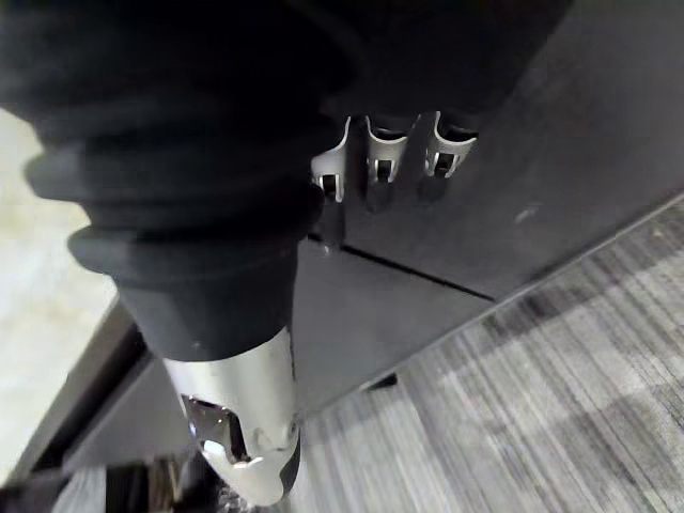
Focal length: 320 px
### How far does the camera sit from the spot at pixel (238, 416)? I need it in centimetres. Reply in plain English.
The spot at pixel (238, 416) sits about 7 centimeters away.

### What is the direct line distance between the spot at pixel (666, 343) and the spot at pixel (238, 416)? I need it in centimetres. Reply in plain English.
Roughly 64 centimeters in a straight line.

### is the spot at pixel (122, 269) behind the spot at pixel (545, 463) depth-wise
(yes/no)
no

### how far is the spot at pixel (545, 463) from the spot at pixel (218, 410) in real life
I need it in centimetres. Reply in plain English.
67 centimeters

